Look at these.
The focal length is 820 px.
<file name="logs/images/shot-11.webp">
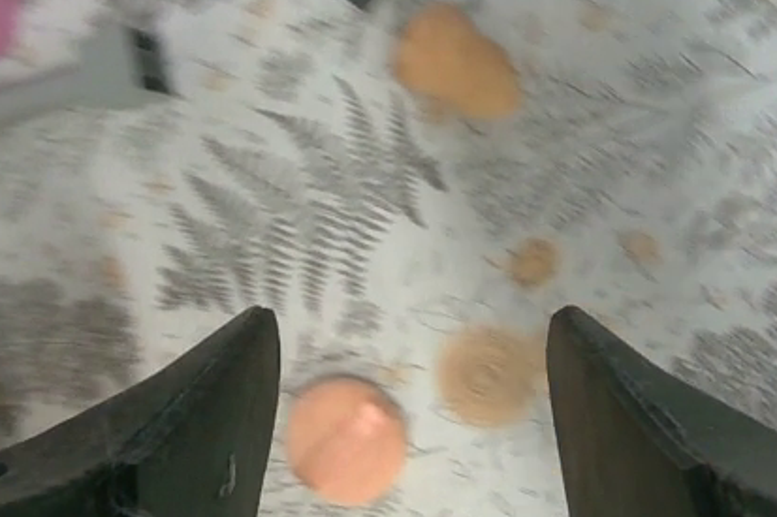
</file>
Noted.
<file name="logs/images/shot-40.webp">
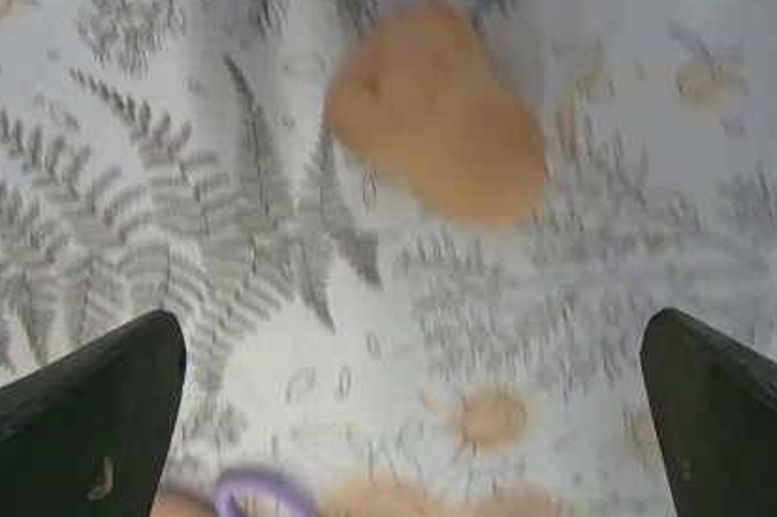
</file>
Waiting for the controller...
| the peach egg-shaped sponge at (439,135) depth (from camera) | 17.0 cm. |
